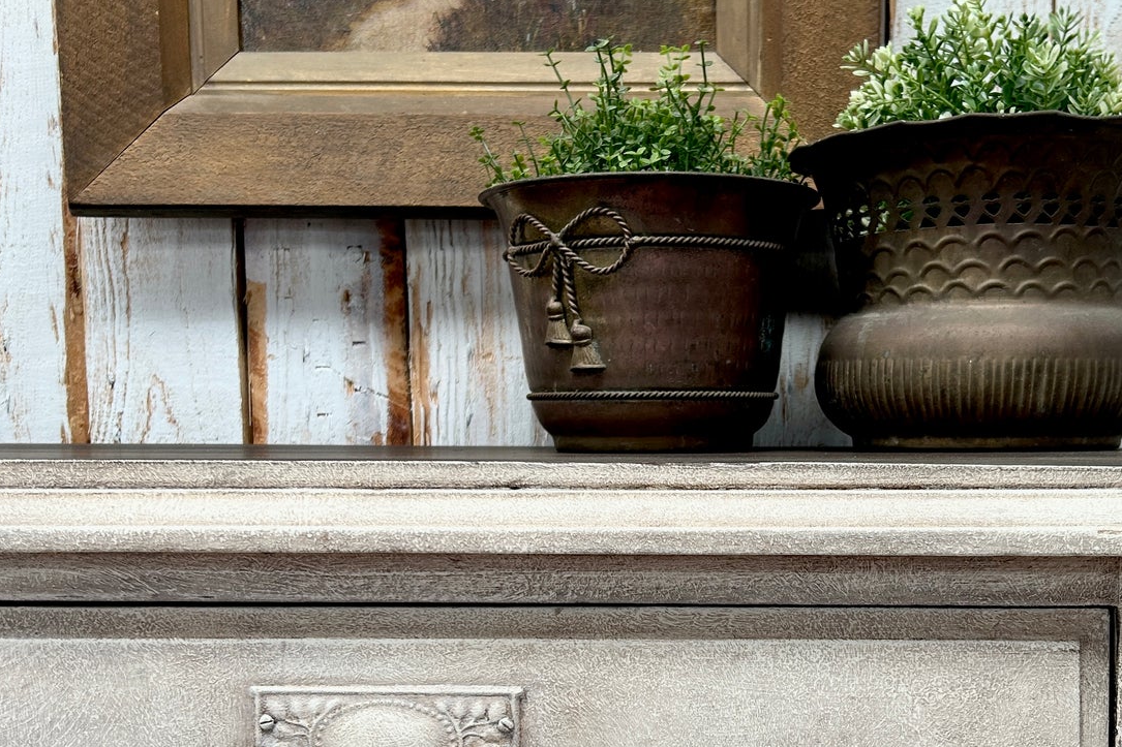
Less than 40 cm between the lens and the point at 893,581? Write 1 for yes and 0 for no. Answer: 0
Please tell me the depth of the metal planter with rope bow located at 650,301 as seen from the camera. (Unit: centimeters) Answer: Roughly 61.5 cm.
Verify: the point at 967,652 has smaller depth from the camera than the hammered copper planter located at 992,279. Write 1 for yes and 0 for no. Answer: 1
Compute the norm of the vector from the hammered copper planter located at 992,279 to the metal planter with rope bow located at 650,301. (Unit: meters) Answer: About 0.138 m.
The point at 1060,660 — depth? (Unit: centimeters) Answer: I'd say 52.5 cm.
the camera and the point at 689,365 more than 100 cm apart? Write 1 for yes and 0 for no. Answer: 0
